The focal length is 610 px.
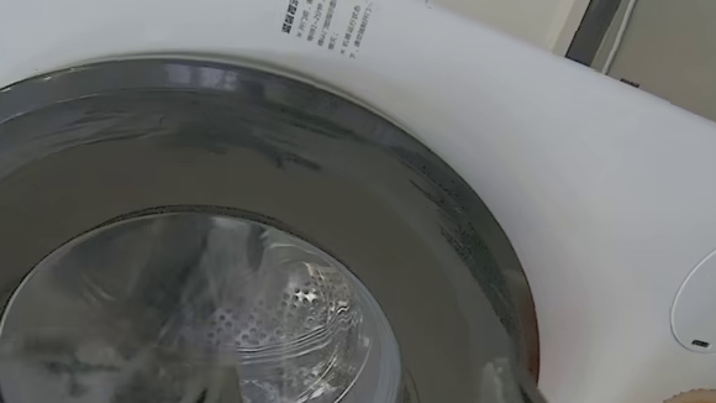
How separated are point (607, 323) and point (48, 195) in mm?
388

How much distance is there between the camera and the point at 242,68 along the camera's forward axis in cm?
32.0

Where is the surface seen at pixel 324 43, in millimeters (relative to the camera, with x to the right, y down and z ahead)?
(-19, -89, 361)

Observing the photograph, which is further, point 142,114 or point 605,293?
point 605,293

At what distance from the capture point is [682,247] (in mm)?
426

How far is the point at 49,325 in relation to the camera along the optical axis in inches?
16.11

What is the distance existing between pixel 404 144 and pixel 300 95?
0.202ft

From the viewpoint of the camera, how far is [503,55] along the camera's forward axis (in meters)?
0.37

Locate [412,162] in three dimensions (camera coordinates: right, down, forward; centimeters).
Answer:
(3.1, -2.1, 34.3)

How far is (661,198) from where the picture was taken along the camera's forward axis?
0.41m

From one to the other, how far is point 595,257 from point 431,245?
13.9 centimetres

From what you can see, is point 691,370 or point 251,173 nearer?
point 251,173

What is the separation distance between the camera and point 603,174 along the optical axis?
40.0cm

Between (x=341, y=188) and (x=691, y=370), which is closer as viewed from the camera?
(x=341, y=188)

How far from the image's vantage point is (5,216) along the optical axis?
0.34 m

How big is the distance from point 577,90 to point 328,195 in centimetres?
16.4

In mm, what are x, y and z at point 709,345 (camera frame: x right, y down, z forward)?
(276, 113, 465)

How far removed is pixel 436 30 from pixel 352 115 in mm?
79

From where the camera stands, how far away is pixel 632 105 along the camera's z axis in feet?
1.26

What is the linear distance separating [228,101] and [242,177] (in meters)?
0.04

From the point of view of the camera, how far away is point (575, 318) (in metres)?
0.44
